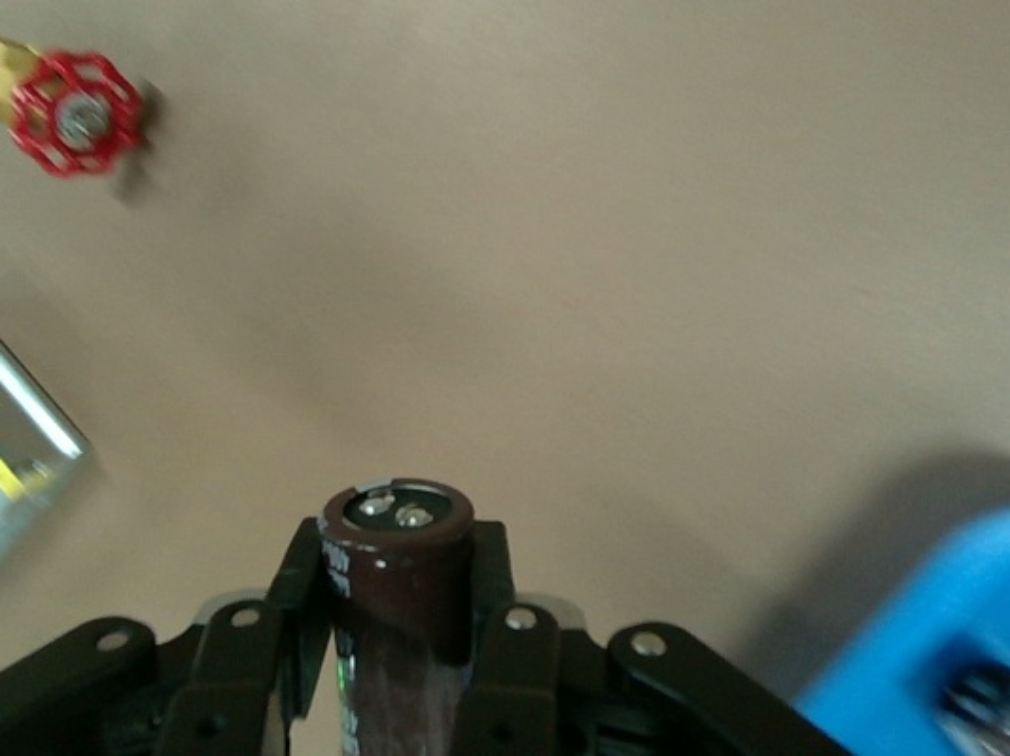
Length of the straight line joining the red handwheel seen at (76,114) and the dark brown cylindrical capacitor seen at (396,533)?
234 mm

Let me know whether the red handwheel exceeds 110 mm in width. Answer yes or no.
no

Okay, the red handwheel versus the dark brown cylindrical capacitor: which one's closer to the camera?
the dark brown cylindrical capacitor

